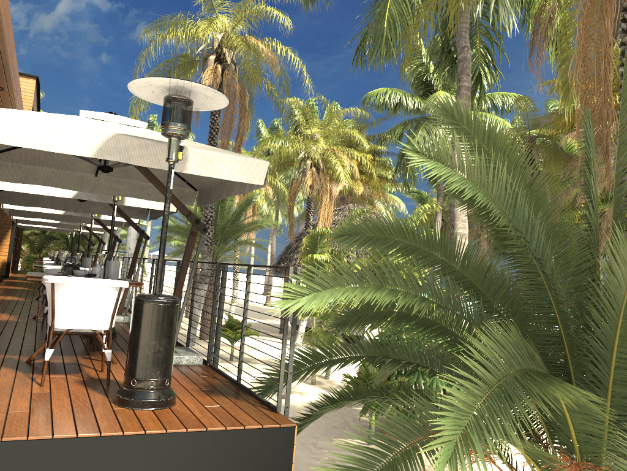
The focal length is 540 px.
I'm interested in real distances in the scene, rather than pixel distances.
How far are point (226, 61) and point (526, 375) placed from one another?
59.7 feet

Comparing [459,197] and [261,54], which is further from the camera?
[261,54]

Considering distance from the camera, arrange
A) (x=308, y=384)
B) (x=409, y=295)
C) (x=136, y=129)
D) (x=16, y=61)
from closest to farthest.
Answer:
1. (x=409, y=295)
2. (x=136, y=129)
3. (x=16, y=61)
4. (x=308, y=384)

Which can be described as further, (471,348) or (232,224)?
(232,224)

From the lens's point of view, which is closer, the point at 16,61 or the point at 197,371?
the point at 197,371

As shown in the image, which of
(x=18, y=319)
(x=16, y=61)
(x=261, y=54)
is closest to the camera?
(x=16, y=61)

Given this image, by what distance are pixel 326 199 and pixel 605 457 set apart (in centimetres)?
1770

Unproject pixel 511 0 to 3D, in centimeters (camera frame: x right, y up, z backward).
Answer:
(405, 459, -1110)

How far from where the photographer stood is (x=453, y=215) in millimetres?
11399

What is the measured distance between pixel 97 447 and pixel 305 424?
87.6 inches

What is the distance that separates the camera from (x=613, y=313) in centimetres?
339

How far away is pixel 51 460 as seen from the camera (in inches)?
112

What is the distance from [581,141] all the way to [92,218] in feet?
26.3

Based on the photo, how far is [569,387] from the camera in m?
2.89

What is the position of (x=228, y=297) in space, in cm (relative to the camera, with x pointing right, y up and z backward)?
(-834, -713, -5338)

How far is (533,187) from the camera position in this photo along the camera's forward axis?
441 cm

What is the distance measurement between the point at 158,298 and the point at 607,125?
4831 mm

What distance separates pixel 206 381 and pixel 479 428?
8.89 feet

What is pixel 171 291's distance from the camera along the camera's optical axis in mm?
55527

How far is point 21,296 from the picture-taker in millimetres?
11178

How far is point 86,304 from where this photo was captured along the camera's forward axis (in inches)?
157

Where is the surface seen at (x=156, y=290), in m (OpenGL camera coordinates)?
(-1.07, -0.45, -3.71)

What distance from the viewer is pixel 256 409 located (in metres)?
3.73
